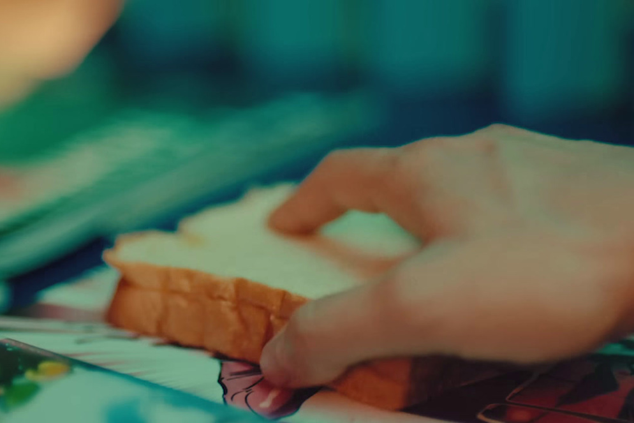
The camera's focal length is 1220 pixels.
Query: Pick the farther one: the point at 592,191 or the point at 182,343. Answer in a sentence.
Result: Checking the point at 592,191 against the point at 182,343, the farther from the camera turns out to be the point at 182,343.
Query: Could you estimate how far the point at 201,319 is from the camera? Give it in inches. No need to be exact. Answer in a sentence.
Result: The camera depth at the point at 201,319 is 13 inches.
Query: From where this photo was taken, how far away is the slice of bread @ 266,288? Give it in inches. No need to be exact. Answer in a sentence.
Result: Relative to the camera, the slice of bread @ 266,288 sits at a depth of 13 inches.
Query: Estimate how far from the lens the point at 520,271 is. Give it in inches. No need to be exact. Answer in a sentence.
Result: The point at 520,271 has a depth from the camera of 10 inches.
